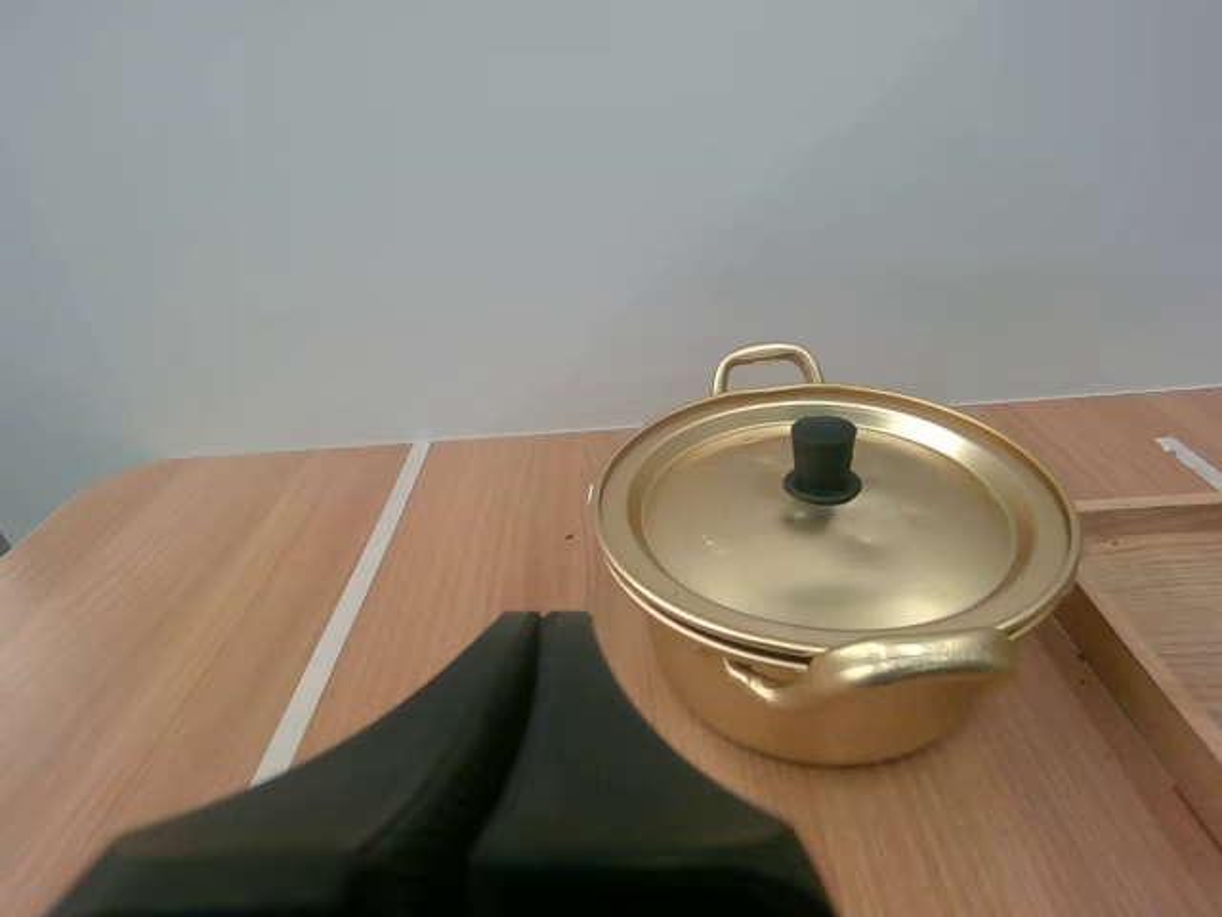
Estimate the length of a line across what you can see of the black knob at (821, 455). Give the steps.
Actual size ~ 3.3 cm
Edges: (821, 415), (821, 505)
Apparent size = 505 - 415 = 90 px
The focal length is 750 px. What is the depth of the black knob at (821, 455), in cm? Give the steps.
Distance = focal length * actual size / apparent size = 750 * 3.3 / 90 = 27.5 cm
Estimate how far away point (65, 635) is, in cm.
34.4
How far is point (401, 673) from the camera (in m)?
0.312
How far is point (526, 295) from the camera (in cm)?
44.1
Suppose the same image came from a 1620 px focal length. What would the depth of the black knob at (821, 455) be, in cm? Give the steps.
Distance = focal length * actual size / apparent size = 1620 * 3.3 / 90 = 59.4 cm
